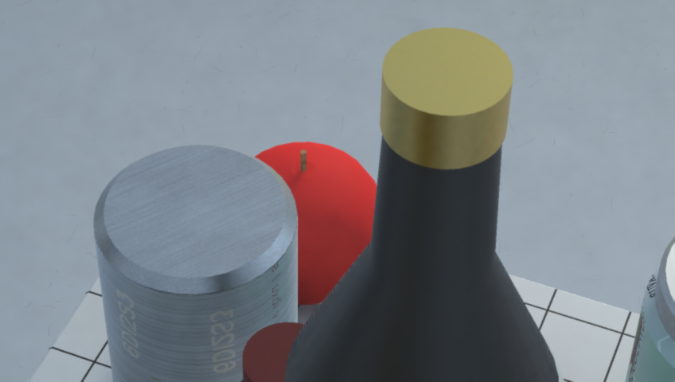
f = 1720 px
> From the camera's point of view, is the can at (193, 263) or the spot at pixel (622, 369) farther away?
spot at pixel (622, 369)
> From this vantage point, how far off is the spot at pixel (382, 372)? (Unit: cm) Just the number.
44.0
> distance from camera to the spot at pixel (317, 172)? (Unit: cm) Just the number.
70.3
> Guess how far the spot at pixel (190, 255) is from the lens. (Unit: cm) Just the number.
60.9
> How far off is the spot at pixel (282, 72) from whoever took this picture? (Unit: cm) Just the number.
195.1
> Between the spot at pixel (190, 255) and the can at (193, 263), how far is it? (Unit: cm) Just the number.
0.4
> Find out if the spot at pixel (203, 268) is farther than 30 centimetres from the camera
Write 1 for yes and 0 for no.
1
